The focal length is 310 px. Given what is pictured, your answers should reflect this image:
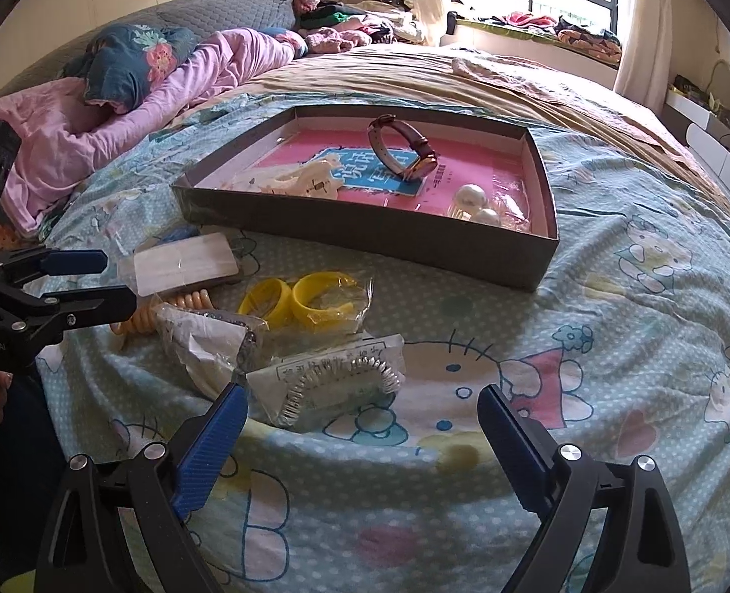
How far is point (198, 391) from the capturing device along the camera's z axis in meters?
0.132

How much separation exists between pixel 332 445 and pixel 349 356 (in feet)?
0.128

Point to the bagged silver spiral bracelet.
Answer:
(337,384)

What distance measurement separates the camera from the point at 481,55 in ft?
3.256

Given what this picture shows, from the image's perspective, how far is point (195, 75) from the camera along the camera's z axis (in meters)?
0.609

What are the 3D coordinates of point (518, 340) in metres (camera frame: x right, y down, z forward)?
(0.084, 0.023, 0.152)

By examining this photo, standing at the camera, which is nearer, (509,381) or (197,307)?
(509,381)

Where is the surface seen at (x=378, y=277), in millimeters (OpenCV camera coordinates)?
(8, -11, 186)

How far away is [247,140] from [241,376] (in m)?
0.288

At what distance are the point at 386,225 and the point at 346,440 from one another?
0.390 ft

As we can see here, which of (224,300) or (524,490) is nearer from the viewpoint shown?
(524,490)

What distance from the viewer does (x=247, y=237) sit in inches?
8.80

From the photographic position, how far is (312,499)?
4.04 inches

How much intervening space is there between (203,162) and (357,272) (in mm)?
208

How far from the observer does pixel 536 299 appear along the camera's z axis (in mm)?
168

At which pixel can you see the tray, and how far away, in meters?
(365, 237), 0.191 meters

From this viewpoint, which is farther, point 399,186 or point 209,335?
point 399,186

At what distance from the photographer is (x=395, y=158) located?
26.9 cm

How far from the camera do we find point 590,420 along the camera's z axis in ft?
0.364
